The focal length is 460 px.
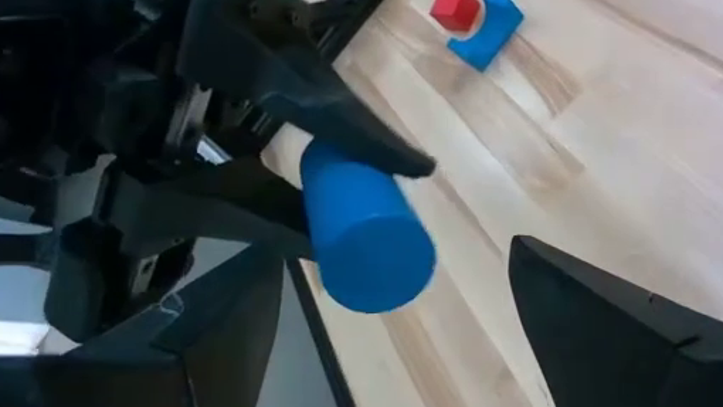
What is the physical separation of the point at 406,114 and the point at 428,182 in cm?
8.3

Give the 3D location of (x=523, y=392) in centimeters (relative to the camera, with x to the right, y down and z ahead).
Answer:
(11.1, 12.8, 31.8)

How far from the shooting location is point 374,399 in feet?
1.305

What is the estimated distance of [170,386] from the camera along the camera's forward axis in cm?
5.4

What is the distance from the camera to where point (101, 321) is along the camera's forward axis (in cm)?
16.4

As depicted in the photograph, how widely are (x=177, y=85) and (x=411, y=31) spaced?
392 millimetres

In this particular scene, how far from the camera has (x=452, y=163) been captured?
408mm

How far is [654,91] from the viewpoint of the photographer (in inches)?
12.17

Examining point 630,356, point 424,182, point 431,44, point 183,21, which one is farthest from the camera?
point 431,44

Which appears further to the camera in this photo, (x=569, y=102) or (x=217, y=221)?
(x=569, y=102)

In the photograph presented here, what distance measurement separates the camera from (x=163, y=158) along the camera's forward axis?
0.523 ft

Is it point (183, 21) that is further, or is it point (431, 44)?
point (431, 44)

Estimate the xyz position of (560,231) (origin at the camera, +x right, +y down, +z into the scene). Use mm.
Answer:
(143, 20, 329)

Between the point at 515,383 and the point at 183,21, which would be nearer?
the point at 183,21

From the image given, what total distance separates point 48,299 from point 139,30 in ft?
0.342

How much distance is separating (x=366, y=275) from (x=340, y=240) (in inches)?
0.45

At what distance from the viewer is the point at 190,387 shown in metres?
0.059

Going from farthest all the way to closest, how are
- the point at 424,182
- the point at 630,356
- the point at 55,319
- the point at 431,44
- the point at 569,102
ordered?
the point at 431,44 > the point at 424,182 > the point at 569,102 > the point at 55,319 > the point at 630,356

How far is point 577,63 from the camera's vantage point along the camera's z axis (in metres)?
0.353

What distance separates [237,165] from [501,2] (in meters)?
0.309

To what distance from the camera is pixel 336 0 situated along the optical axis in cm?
53.2

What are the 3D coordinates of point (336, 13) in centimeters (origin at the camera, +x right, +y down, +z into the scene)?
(-2.9, -22.3, 52.9)

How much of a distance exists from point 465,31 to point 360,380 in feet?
1.111
